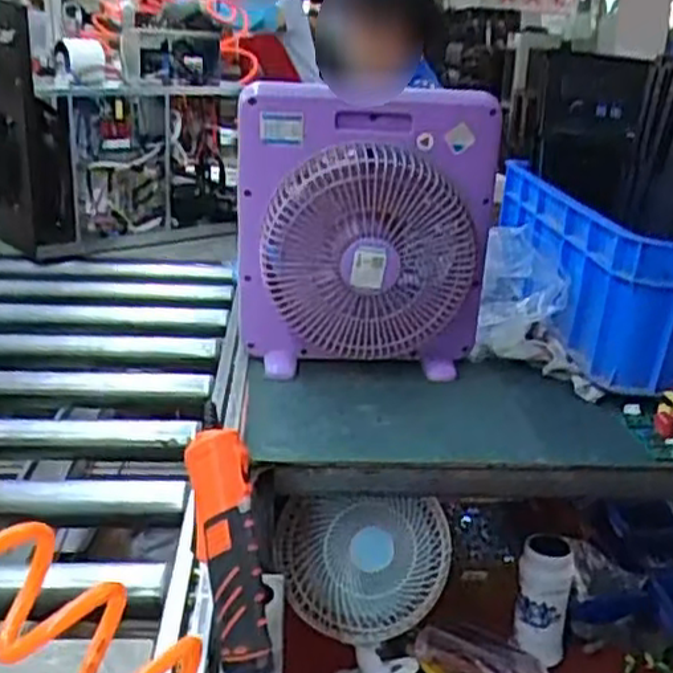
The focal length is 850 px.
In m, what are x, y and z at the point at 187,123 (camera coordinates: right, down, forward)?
(-0.301, -0.429, 1.736)

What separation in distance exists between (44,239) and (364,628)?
983 mm

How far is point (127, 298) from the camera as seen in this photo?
1.472 metres

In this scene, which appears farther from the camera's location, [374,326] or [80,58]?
[80,58]

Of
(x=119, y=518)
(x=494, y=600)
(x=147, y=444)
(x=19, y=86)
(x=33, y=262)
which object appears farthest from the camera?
(x=33, y=262)

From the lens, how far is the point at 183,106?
66.00 inches

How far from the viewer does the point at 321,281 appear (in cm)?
103.0

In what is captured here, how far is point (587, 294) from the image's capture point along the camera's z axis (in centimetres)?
110.3

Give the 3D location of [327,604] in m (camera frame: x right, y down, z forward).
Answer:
(-0.010, 0.319, 1.001)

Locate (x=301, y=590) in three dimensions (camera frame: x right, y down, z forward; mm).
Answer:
(-42, 300, 996)

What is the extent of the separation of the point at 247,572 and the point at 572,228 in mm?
727

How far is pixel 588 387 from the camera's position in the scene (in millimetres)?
1052

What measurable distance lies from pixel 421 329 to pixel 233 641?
50.9cm

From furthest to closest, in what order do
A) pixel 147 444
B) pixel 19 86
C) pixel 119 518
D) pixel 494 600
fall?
pixel 19 86
pixel 494 600
pixel 147 444
pixel 119 518

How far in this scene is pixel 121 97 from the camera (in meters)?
1.589

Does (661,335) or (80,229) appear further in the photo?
(80,229)

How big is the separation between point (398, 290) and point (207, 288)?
0.595 m

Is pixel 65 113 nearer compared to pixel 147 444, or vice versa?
pixel 147 444

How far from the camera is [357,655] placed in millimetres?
1099

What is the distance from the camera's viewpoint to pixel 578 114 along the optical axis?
57.72 inches

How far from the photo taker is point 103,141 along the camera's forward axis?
5.184 feet

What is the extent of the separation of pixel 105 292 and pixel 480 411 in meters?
0.773

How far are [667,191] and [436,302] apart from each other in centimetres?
32.5
